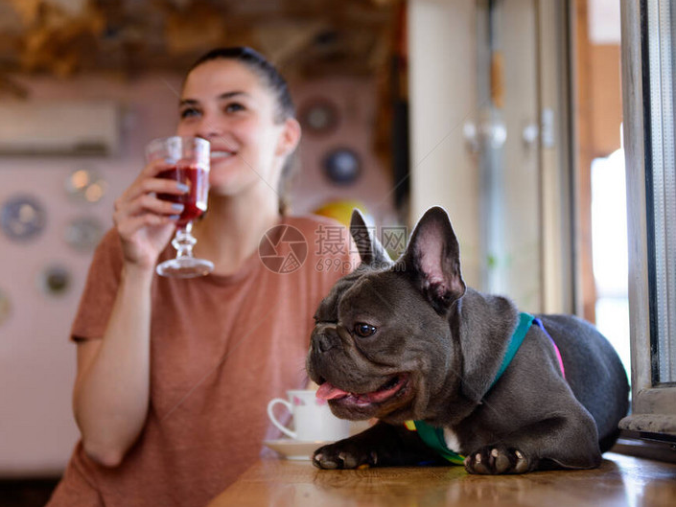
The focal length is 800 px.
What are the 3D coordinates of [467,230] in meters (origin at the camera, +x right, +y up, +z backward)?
(0.19, 0.03, -1.16)

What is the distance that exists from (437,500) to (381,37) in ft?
12.8

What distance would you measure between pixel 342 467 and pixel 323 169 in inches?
146

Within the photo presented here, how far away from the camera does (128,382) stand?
1151 millimetres

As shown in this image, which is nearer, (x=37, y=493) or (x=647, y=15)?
(x=647, y=15)

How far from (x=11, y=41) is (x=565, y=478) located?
4346 millimetres

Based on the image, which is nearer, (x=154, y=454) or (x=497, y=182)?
(x=154, y=454)

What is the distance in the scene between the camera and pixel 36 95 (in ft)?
15.8

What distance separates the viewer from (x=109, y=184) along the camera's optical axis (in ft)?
15.8

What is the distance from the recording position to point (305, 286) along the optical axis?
2.54ft

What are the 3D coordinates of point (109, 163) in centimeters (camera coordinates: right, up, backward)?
(-138, 54, -482)

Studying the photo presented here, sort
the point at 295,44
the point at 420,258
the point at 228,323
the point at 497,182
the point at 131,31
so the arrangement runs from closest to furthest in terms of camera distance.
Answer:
the point at 420,258 → the point at 228,323 → the point at 497,182 → the point at 295,44 → the point at 131,31

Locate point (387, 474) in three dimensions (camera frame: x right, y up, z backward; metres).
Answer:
(0.05, -0.22, -0.79)

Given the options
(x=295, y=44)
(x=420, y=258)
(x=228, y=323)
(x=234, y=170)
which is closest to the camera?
(x=420, y=258)

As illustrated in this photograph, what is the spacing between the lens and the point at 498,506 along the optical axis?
1.88ft

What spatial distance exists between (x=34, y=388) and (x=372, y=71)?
2735mm

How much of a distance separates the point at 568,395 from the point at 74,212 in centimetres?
444

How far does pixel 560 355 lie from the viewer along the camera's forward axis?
2.86 feet

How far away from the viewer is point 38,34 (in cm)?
381

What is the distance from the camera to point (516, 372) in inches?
31.5

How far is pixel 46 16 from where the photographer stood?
11.9ft

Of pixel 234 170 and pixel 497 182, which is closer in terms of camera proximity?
pixel 234 170

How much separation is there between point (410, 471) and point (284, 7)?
350cm
